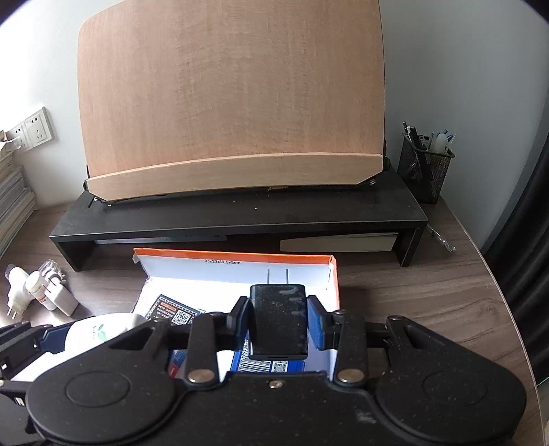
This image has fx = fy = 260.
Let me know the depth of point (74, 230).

approx. 262 mm

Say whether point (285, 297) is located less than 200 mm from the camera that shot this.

yep

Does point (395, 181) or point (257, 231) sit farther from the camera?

point (395, 181)

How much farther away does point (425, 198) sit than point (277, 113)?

approx. 129 mm

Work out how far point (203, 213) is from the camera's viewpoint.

approx. 265 mm

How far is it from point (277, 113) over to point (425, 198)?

approx. 293 mm

